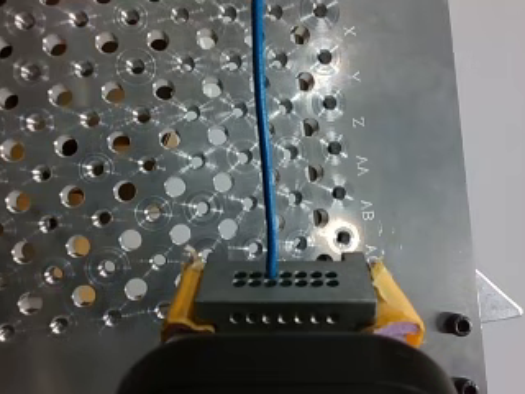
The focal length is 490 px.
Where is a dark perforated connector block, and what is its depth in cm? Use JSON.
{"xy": [317, 299], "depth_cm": 11.1}
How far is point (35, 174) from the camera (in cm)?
19.7
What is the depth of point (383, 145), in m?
0.224
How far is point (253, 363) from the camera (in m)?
0.076
